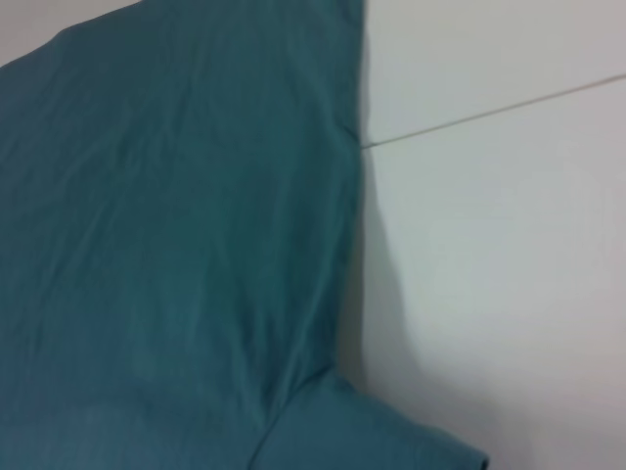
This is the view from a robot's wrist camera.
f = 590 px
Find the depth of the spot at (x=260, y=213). It's 38.4 cm away.
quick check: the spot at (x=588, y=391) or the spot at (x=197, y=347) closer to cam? The spot at (x=588, y=391) is nearer.
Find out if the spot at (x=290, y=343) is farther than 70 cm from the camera No.
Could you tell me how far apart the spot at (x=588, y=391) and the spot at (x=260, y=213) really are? About 21.7 cm.
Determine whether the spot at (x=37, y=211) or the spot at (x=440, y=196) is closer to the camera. The spot at (x=440, y=196) is closer.
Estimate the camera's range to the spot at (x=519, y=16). 37.4 cm from the camera.
